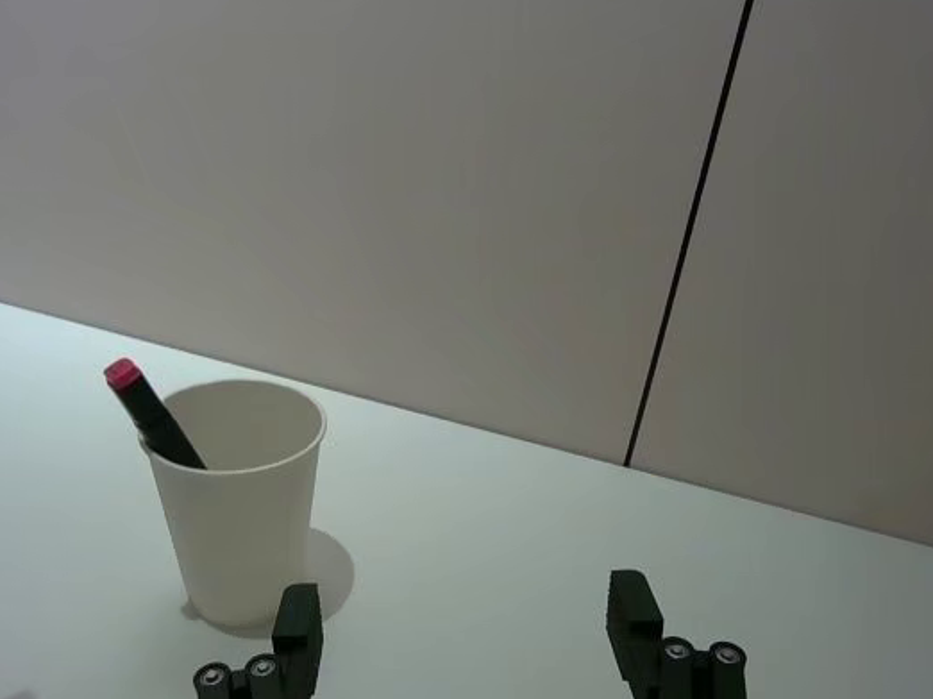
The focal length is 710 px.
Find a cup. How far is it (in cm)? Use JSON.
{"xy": [235, 517], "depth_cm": 33.0}
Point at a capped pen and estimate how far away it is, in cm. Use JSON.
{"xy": [147, 413], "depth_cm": 31.2}
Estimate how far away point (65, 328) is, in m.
0.646
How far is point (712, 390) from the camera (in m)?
0.502
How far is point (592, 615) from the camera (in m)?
0.419
